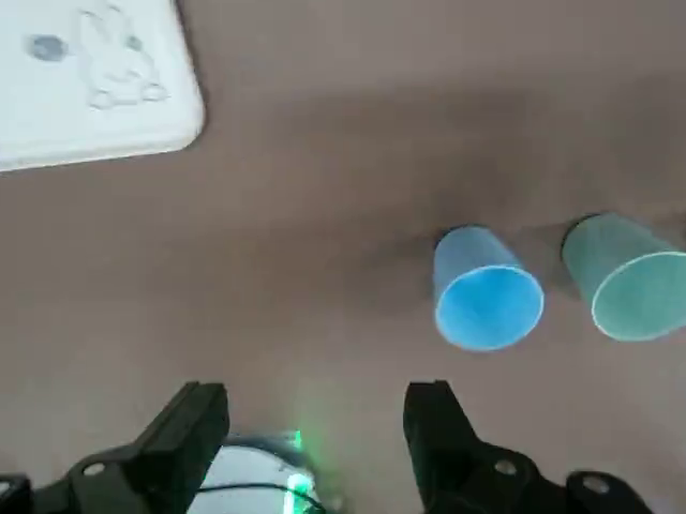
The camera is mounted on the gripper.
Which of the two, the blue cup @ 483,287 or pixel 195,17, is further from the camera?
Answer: the blue cup @ 483,287
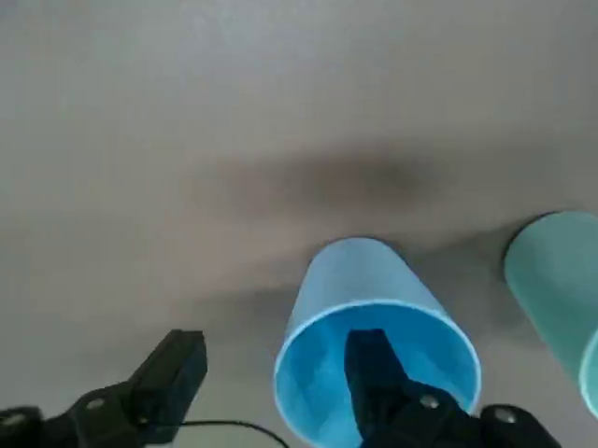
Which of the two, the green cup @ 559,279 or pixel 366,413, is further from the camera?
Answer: the green cup @ 559,279
